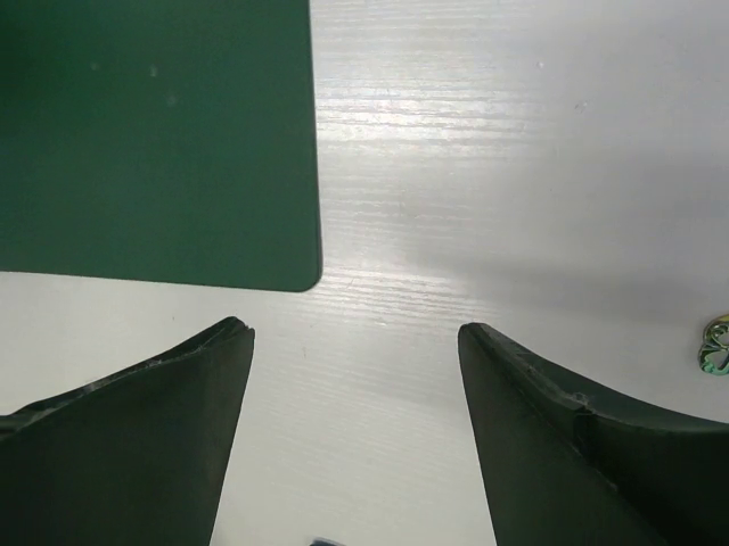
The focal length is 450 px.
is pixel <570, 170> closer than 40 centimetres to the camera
Yes.
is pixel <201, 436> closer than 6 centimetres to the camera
No.
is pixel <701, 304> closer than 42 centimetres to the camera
Yes.
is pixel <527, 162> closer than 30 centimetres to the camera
Yes.
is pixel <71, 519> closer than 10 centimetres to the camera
Yes.
